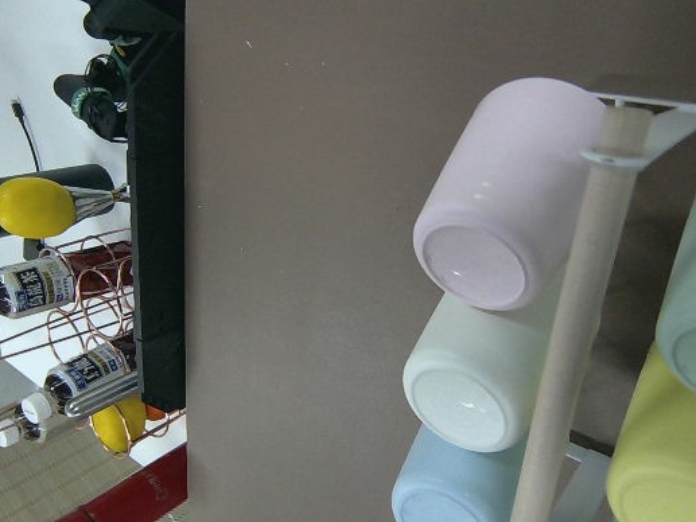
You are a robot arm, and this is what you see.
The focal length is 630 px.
closer to camera (the surface at column 201, row 187 vs the surface at column 422, row 158) ... The surface at column 422, row 158
range to the surface at column 256, row 104 ... 51 centimetres
which farther the surface at column 34, row 225 or the surface at column 370, row 345 ... The surface at column 34, row 225
the surface at column 267, row 184 depth from viewpoint ... 52 centimetres
depth reading for the surface at column 516, row 268 ... 23 centimetres
